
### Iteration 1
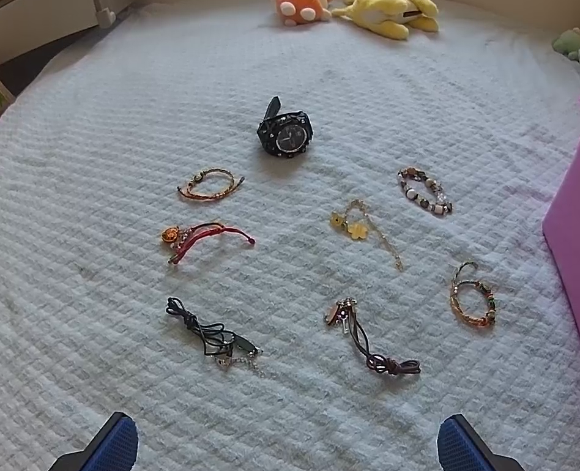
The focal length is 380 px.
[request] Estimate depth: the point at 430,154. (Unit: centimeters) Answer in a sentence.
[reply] The point at 430,154 is at a depth of 47.7 cm.
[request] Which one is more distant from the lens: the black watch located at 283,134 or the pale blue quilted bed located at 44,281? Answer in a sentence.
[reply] As for the black watch located at 283,134 and the pale blue quilted bed located at 44,281, the farther away is the black watch.

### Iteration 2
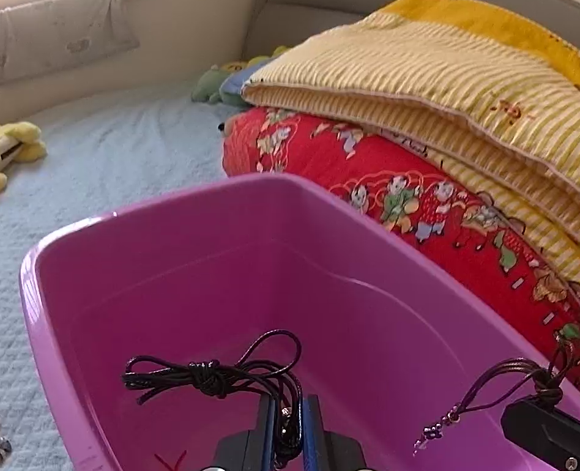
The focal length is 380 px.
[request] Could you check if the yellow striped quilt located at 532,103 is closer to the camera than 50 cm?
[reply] yes
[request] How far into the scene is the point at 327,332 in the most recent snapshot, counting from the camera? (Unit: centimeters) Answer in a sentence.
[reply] From the lens, the point at 327,332 in the most recent snapshot is about 35.4 cm away.

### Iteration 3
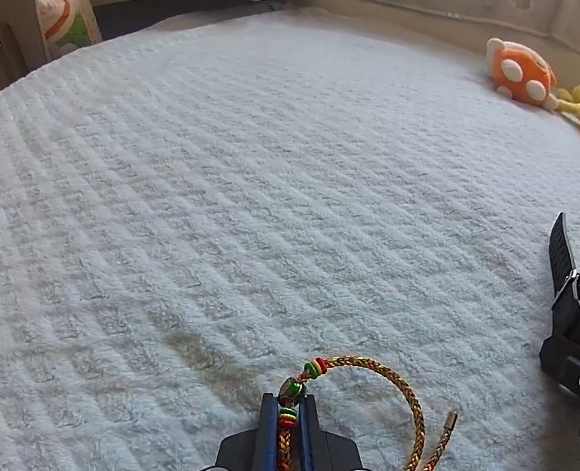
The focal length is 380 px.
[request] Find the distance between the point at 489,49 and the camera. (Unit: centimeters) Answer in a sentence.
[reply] The point at 489,49 is at a depth of 53.9 cm.
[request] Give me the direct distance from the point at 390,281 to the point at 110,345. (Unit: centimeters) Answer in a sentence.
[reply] The straight-line distance between the point at 390,281 and the point at 110,345 is 12.4 cm.
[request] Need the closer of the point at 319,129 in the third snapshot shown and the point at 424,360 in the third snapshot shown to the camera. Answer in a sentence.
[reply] Comparing the point at 319,129 in the third snapshot shown and the point at 424,360 in the third snapshot shown, the smaller distance from the camera belongs to the point at 424,360 in the third snapshot shown.
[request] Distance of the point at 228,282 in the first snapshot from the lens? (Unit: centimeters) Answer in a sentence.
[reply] Relative to the camera, the point at 228,282 in the first snapshot sits at a depth of 34.4 cm.
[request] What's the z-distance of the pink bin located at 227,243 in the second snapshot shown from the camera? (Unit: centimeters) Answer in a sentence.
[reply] The image puts the pink bin located at 227,243 in the second snapshot shown at a depth of 33.7 cm.
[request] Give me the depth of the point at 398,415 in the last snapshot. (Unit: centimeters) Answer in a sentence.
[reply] From the look of it, the point at 398,415 in the last snapshot is 11.8 cm from the camera.
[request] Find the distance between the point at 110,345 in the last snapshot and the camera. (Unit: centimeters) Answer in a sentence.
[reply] The point at 110,345 in the last snapshot is at a depth of 12.8 cm.
